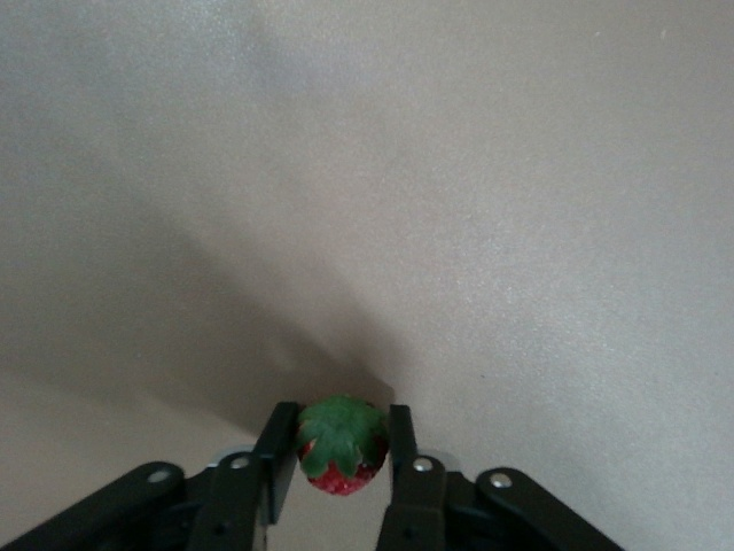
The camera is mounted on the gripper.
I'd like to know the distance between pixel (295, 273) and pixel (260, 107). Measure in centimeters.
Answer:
5.4 cm
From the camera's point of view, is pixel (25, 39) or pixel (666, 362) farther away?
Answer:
Pixel (666, 362)
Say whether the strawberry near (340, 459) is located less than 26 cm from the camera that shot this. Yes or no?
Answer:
Yes
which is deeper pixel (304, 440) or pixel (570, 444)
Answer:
Pixel (570, 444)
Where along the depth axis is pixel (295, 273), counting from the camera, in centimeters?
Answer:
14.9 cm
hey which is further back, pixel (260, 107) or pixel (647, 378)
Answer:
Pixel (647, 378)
